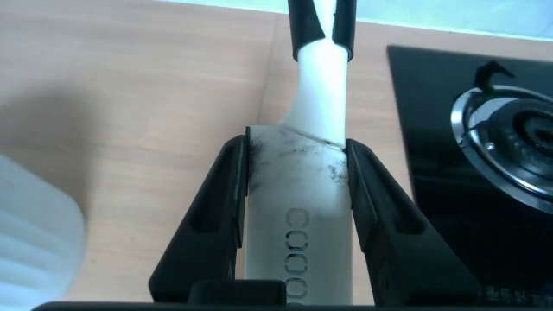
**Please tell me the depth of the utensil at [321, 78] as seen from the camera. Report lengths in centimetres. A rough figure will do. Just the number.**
12

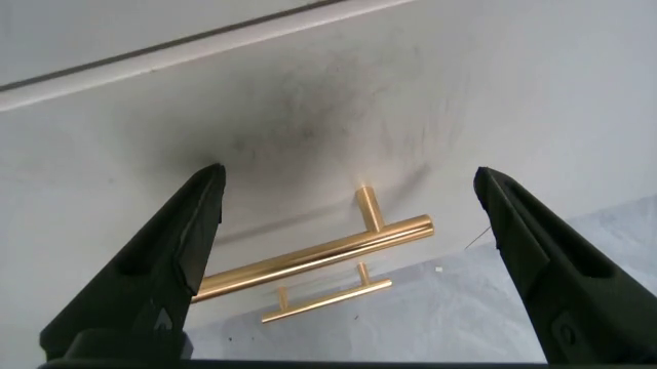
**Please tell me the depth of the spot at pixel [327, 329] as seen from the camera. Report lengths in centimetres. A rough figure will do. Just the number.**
55

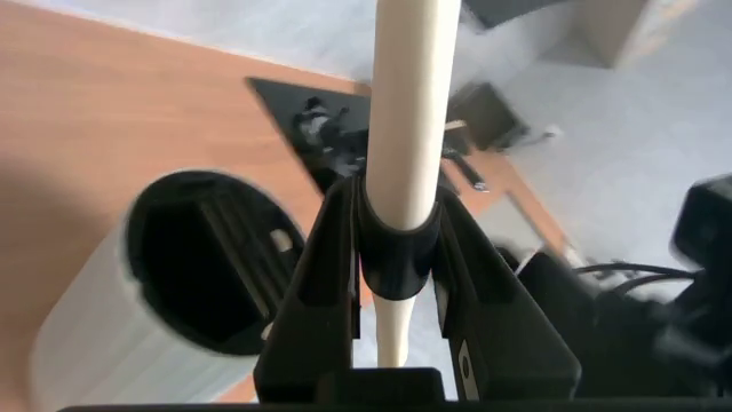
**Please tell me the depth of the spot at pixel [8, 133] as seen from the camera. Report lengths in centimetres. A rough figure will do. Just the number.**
36

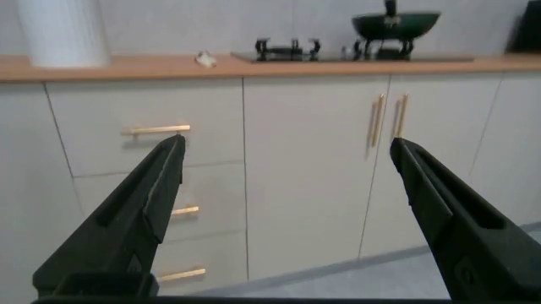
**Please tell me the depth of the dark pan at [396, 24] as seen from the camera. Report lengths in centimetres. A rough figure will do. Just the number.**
91

